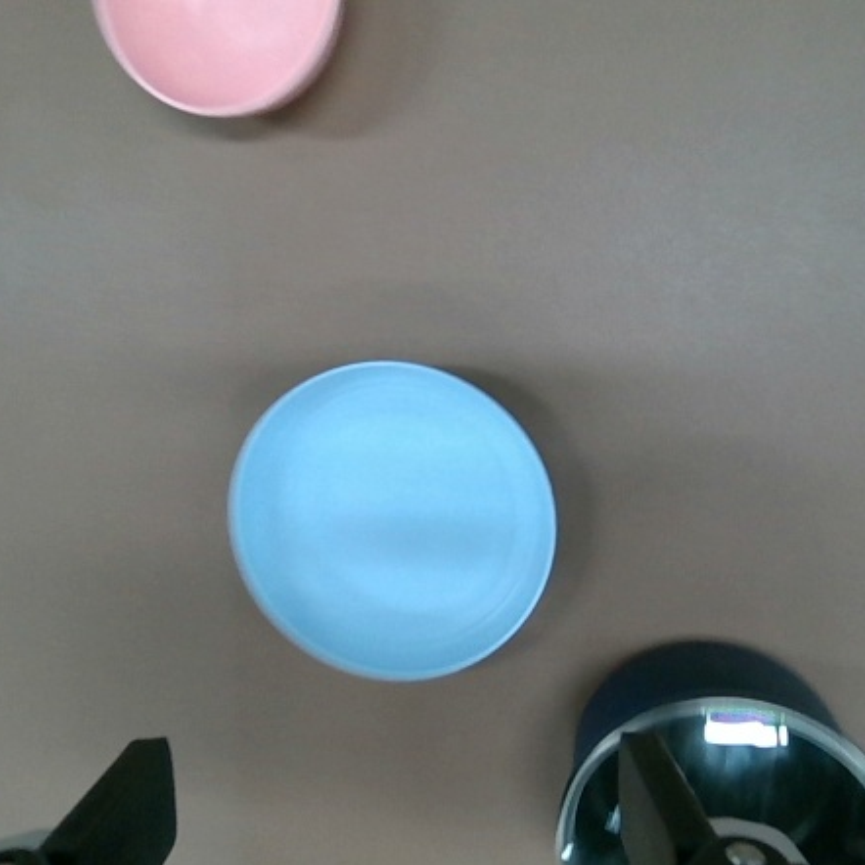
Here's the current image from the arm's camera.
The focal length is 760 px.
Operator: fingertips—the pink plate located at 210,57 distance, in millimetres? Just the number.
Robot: 428
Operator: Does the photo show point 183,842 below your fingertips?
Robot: yes
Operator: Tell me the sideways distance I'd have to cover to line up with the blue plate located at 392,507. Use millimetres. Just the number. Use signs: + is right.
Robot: -20
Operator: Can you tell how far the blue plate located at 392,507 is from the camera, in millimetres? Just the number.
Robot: 468
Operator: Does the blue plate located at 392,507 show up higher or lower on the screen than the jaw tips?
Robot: higher
